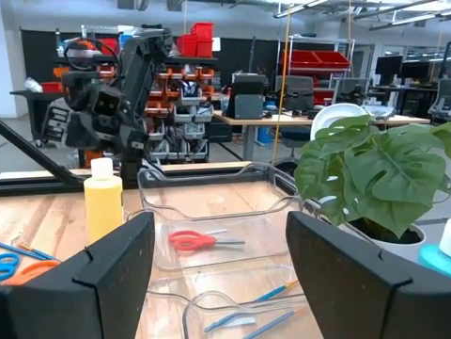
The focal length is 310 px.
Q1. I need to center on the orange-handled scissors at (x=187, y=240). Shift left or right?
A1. left

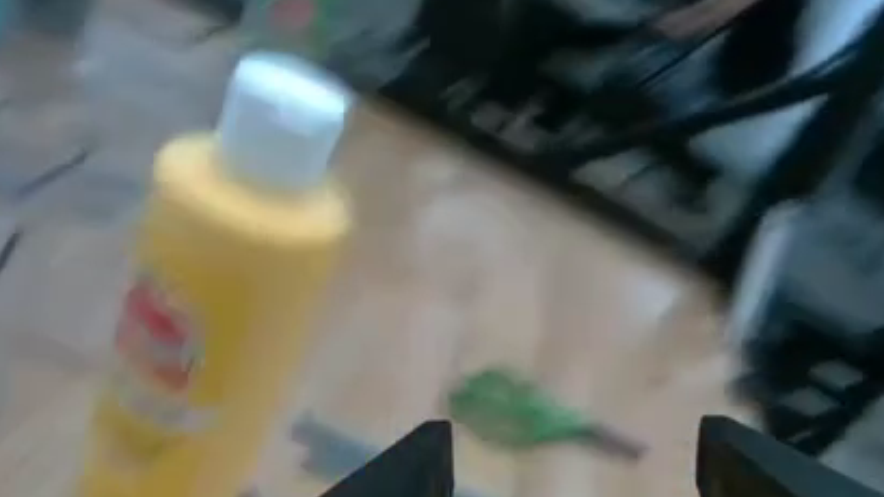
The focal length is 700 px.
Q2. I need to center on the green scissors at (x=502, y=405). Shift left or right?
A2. left

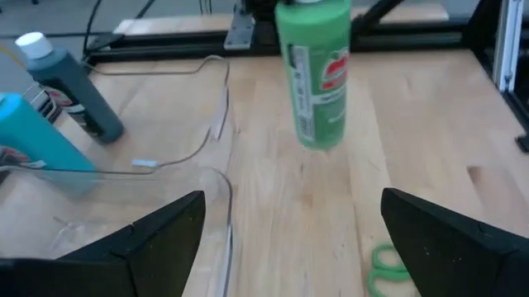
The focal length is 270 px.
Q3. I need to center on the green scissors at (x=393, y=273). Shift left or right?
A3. right

